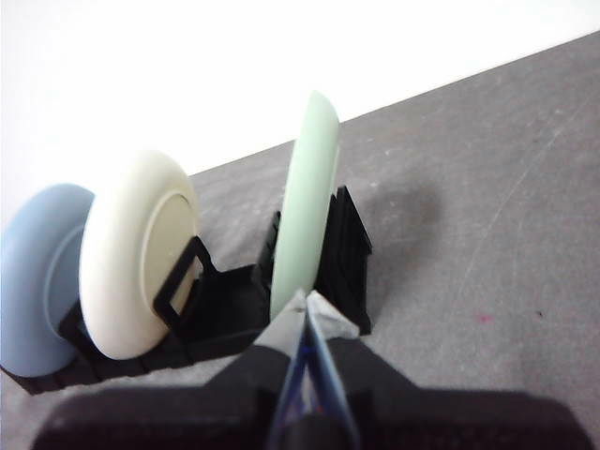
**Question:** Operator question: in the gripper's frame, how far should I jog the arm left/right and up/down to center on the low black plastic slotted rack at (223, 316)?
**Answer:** You'd move 8.7 centimetres to the left and 17.7 centimetres down.

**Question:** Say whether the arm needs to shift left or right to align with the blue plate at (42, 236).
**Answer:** Left, I think.

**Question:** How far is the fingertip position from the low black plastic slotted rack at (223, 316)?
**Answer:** It measures 32.7 centimetres.

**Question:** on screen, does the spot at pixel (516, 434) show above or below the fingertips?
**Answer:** In the photo, the spot at pixel (516, 434) is below the fingertips.

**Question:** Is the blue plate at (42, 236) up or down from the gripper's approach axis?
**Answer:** In the tool frame, pointing straight at the blue plate at (42, 236) requires the gripper to move down.

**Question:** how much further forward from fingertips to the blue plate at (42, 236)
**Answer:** 23.3 centimetres ahead.

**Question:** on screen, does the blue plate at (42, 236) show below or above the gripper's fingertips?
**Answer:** The blue plate at (42, 236) appears above the gripper's fingertips in the photo.

